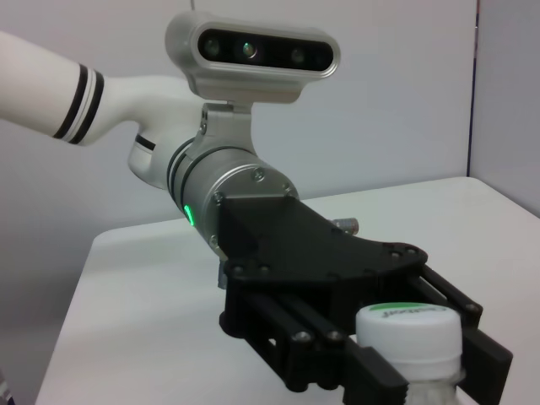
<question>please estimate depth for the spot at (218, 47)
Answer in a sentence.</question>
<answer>It's 0.254 m away.</answer>
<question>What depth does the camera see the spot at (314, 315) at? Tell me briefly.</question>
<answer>Around 0.155 m.</answer>
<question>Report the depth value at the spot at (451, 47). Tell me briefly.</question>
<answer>0.754 m from the camera.</answer>
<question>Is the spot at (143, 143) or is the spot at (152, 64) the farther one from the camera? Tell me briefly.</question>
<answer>the spot at (152, 64)</answer>
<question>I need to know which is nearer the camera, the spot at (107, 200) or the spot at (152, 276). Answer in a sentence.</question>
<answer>The nearer one is the spot at (152, 276).</answer>
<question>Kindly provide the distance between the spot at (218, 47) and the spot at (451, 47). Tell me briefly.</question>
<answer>Estimated: 0.595 m.</answer>
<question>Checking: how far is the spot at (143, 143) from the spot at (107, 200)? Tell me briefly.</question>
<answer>Close to 0.395 m.</answer>
